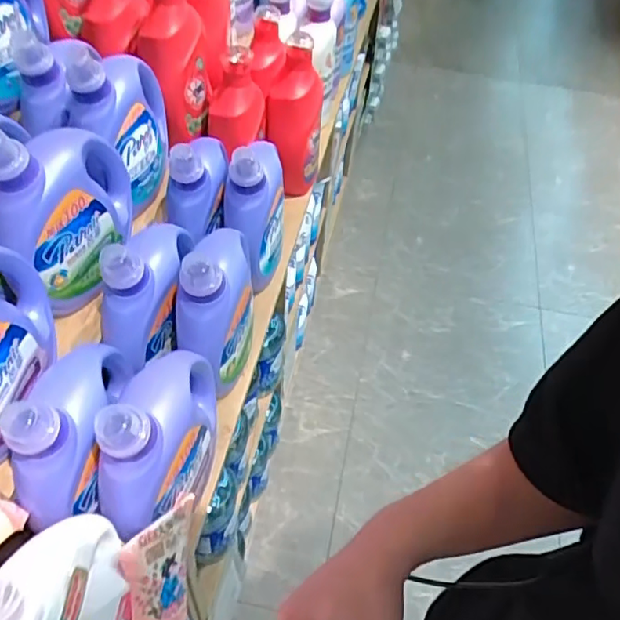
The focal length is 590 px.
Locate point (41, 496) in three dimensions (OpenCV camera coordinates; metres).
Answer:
(-0.311, 0.216, 0.681)

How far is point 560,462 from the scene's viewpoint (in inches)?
16.65

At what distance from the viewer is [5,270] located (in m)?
0.737

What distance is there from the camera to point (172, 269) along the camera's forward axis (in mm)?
913

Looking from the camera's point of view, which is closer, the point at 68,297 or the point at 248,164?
the point at 68,297

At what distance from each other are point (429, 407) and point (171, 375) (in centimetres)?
140.3

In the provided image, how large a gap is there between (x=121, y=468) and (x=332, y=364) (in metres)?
1.515

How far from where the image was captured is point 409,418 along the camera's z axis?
1.981 m

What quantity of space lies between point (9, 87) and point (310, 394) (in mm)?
1319

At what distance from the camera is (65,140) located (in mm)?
877

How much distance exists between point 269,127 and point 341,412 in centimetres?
101.9

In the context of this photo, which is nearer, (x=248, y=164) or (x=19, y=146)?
(x=19, y=146)

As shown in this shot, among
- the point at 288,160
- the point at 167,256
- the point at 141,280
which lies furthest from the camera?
the point at 288,160

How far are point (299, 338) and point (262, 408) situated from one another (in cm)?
55.6

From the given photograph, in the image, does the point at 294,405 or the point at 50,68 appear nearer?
the point at 50,68

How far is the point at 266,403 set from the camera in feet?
4.662

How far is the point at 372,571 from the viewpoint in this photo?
412mm

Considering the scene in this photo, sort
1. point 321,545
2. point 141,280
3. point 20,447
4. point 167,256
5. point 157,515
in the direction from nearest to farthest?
point 20,447 → point 157,515 → point 141,280 → point 167,256 → point 321,545

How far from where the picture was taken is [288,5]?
1.482 m

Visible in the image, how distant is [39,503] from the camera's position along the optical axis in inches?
27.07

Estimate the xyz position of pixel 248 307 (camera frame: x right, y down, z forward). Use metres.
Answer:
(-0.099, -0.004, 0.933)

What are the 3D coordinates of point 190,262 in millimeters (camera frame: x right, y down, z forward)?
(-159, -63, 782)

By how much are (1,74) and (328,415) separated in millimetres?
1346
